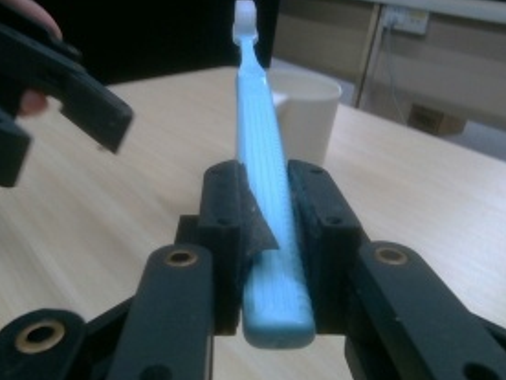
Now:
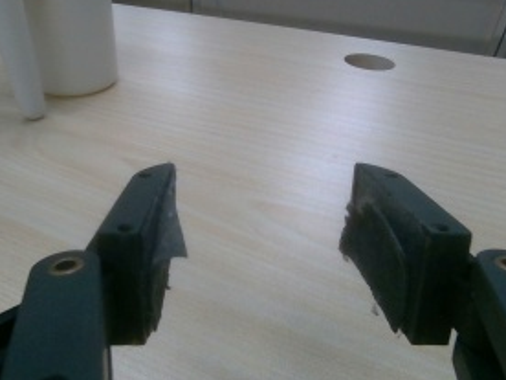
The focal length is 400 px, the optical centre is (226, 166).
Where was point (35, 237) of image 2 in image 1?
[241, 366]
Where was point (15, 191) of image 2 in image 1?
hidden
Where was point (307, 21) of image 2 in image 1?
[489, 115]
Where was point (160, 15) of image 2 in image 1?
[351, 115]
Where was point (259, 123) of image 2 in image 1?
[458, 289]
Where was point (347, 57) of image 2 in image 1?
out of view
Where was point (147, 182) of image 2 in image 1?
on the gripper
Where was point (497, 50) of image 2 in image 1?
out of view
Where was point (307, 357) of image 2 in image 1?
out of view
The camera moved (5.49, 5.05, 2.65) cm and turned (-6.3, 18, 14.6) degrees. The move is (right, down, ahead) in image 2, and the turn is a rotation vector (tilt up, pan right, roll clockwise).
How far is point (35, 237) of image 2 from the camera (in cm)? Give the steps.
In image 1: (241, 366)
Lens distortion: small
With the camera's turn undone = (241, 366) rotated by (6.3, -18, -14.6) degrees = (160, 323)
Parallax in x = 160 − 35 = 125 px
Pixels from centre = 160 − 226 = -66 px
Depth = (focal length × move right − pixels from centre × move ahead) ÷ parallax = (400 × 5.49 − (-66) × 2.65) ÷ 125 = (2196 − (-174.9)) ÷ 125 = 2370.9 ÷ 125 = 19.0 cm
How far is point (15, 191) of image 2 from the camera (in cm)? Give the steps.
In image 1: hidden, so can't triangulate
Estimated depth ≈ 21.4 cm
